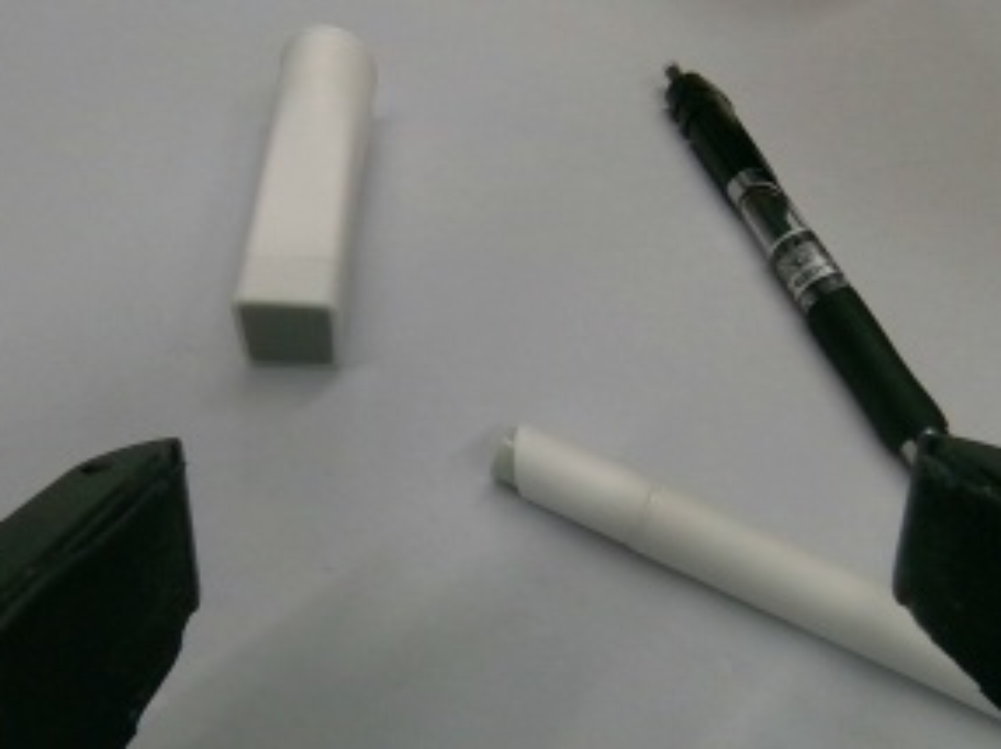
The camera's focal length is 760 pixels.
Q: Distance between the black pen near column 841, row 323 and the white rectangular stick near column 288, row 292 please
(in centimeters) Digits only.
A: 12.0
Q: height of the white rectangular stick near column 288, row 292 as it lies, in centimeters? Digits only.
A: 2.4
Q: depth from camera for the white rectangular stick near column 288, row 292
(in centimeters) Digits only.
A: 14.2
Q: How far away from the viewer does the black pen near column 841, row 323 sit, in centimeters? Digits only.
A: 16.8
